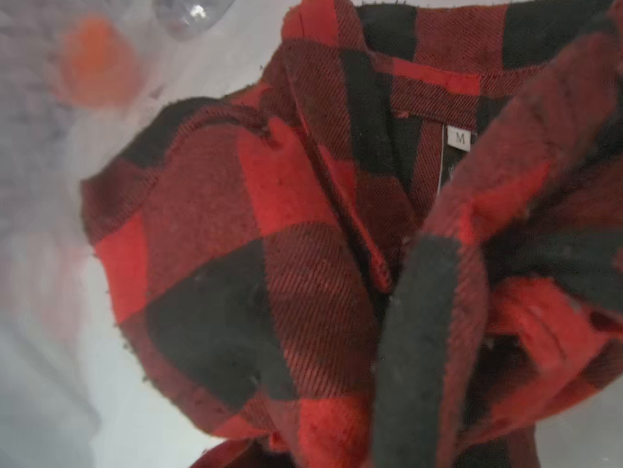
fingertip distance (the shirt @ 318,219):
2.4 inches
